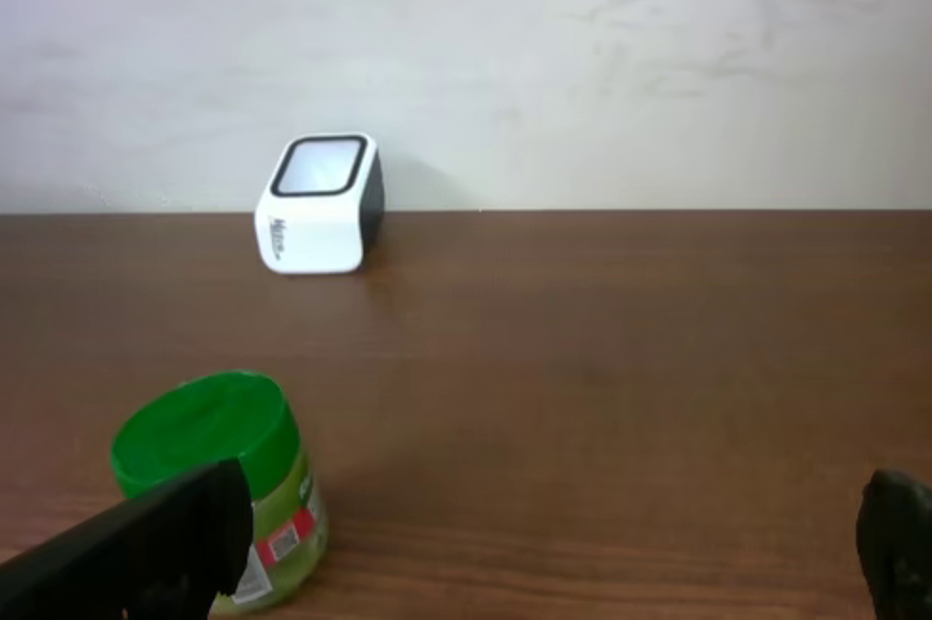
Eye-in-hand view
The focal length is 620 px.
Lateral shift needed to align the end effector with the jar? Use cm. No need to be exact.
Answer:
13 cm left
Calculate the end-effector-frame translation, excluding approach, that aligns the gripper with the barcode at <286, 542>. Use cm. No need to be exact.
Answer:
10 cm left; 13 cm down
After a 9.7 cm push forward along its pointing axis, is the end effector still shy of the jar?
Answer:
yes
